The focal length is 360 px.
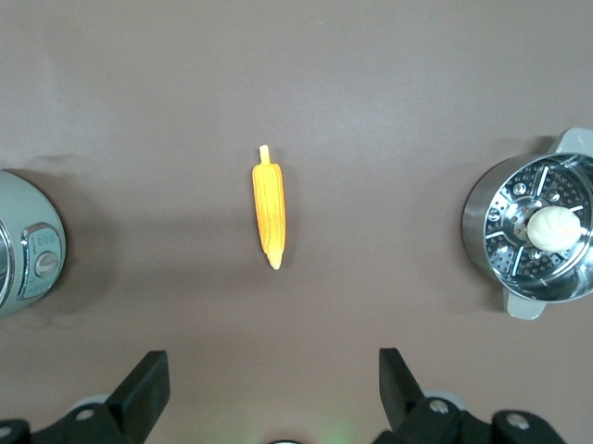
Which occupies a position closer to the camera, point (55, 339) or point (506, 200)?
point (506, 200)

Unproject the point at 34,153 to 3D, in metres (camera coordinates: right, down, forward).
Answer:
(-0.456, -0.122, 0.613)

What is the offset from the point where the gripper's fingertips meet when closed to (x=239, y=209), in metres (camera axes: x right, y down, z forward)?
(-0.092, -0.084, 0.461)

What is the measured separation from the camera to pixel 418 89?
1.923 ft

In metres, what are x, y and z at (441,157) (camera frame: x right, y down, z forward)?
(0.241, -0.111, 0.604)

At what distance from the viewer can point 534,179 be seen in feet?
1.996

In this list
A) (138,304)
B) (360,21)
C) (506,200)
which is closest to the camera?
(360,21)

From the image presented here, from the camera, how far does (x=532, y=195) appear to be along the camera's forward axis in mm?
614

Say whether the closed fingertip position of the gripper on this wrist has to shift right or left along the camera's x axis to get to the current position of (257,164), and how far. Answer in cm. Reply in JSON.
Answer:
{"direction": "left", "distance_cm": 6.0}

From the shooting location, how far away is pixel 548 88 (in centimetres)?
58.2

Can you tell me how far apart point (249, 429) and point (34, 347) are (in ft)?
1.443

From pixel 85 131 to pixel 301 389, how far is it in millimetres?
605

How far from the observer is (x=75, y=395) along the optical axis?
27.17 inches

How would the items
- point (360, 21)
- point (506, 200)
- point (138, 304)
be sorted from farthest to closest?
point (138, 304)
point (506, 200)
point (360, 21)

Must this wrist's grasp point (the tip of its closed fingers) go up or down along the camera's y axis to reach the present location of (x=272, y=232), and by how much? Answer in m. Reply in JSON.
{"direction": "up", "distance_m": 0.045}

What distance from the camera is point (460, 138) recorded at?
598 mm

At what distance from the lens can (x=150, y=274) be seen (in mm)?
647

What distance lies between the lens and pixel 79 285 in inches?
25.70

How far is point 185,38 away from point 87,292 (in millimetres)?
482

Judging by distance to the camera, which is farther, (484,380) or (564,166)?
(484,380)

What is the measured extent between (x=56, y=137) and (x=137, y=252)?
0.240 metres

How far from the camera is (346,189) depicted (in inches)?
24.26

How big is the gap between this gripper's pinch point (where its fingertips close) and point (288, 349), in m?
0.533

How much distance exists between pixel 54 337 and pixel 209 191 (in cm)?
41.4

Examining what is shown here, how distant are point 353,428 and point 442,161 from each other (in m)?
0.531

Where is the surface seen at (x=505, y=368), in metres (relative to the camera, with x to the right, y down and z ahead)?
(0.388, 0.273, 0.667)

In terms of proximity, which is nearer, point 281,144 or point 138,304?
point 281,144
